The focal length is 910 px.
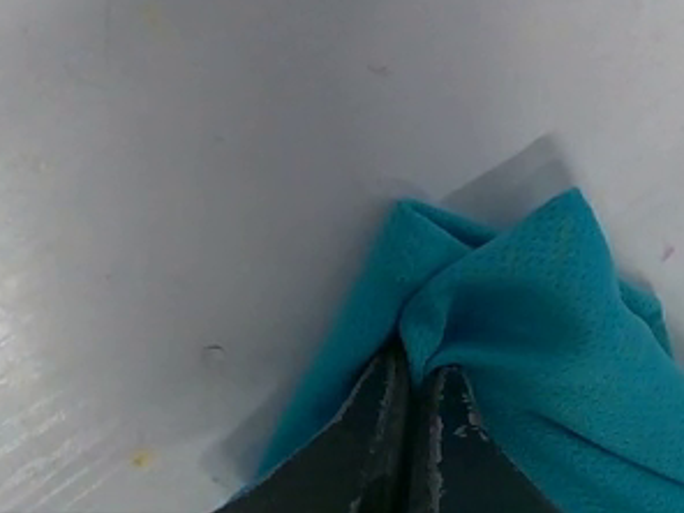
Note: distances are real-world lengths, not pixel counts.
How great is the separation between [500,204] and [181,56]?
0.180ft

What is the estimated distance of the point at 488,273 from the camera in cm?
14.1

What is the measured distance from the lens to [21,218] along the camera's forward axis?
0.125 meters

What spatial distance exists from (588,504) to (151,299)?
0.093m

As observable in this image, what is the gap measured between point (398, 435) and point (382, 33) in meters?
0.055

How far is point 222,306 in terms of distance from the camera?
0.140 metres

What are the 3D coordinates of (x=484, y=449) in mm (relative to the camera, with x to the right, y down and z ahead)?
(16, 22, 100)

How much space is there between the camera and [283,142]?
130 mm

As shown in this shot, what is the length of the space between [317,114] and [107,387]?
0.052m

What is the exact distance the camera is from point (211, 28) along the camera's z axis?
12.0 centimetres

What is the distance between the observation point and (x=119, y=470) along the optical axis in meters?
0.148

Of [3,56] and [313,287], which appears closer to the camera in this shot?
[3,56]

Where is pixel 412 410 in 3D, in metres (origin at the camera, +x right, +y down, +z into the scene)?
(0.009, 0.020, 0.119)

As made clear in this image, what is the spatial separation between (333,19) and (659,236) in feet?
0.240

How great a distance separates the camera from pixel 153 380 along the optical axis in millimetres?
142

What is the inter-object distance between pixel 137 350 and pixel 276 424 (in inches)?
1.09

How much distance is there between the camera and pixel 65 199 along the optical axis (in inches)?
4.92

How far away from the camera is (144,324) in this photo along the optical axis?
0.450 ft

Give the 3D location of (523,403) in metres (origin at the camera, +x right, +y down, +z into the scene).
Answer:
(0.032, 0.026, 0.156)
